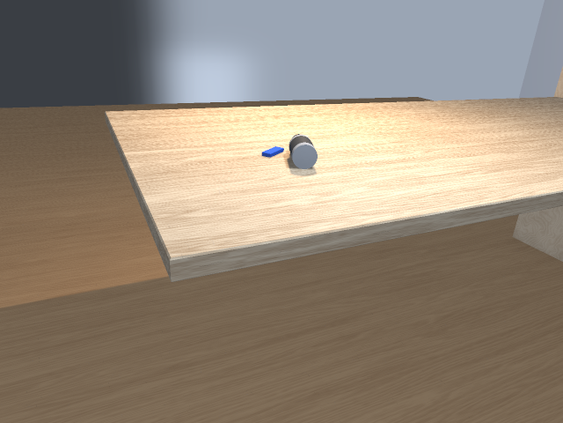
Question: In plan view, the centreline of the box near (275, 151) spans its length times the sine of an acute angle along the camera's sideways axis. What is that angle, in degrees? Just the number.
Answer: 28

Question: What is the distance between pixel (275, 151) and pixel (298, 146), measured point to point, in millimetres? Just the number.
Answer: 96

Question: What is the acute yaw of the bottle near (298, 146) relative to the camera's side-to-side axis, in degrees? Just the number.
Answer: 86

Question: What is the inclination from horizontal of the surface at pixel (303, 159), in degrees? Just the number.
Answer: 90

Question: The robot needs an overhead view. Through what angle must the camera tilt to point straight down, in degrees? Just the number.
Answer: 66

